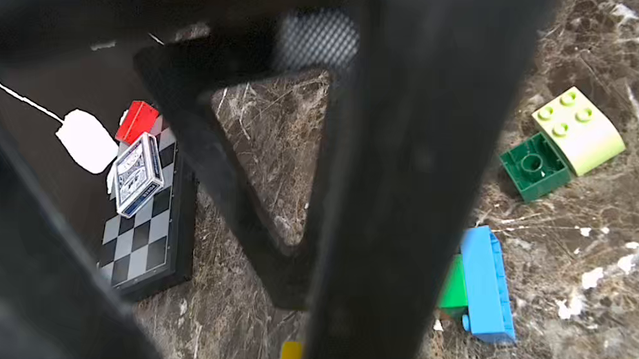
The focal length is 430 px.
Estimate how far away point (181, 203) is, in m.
0.51
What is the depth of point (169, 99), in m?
0.12
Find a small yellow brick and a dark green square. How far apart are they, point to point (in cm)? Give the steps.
Small yellow brick: at (572, 124), depth ≈ 29.2 cm
Dark green square: at (534, 164), depth ≈ 30.1 cm
Gap across the image ≈ 3.3 cm
Depth gap = 30.1 - 29.2 = 0.9 cm
Distance = √(gap across the image² + depth gap²) = √(3.3² + 0.9²) = 3.4 cm
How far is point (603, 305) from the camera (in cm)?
25.8
